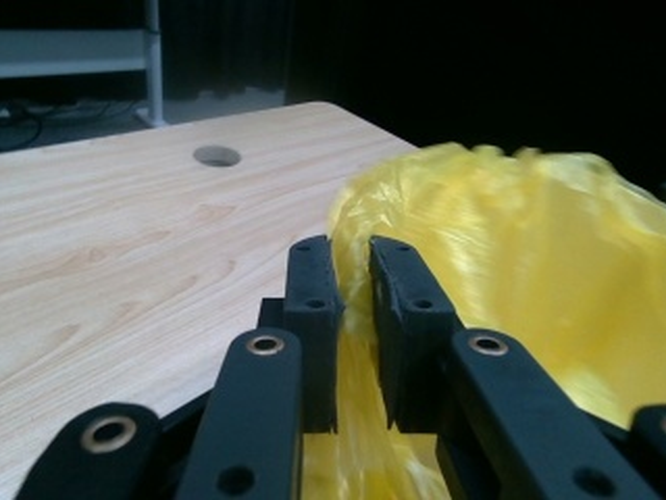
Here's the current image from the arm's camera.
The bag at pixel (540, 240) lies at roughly 19 cm from the camera.
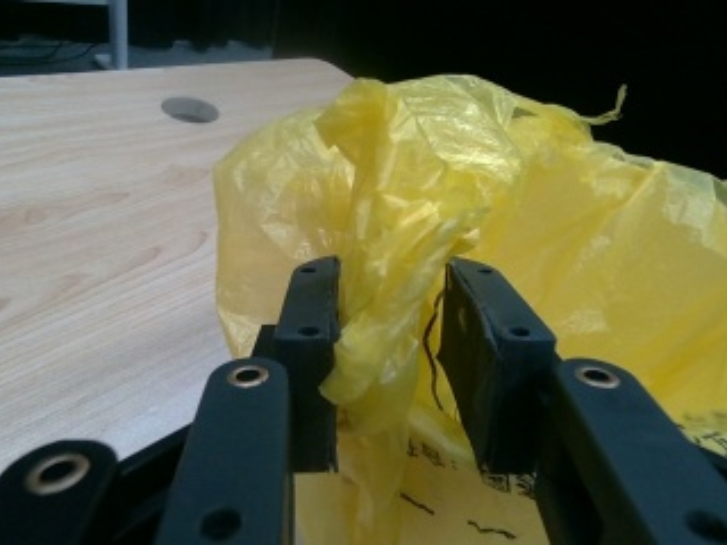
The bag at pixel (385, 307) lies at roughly 9 cm from the camera.
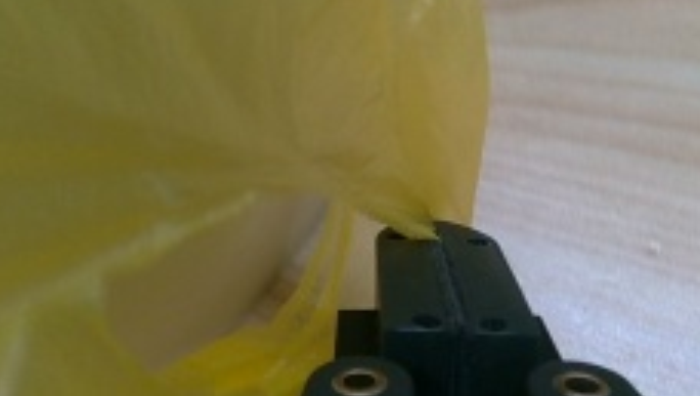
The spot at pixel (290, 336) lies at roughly 13 cm from the camera.
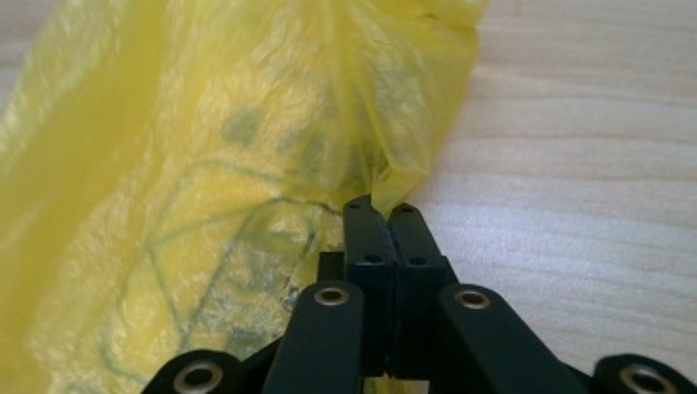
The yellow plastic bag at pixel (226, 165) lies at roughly 11 cm from the camera.
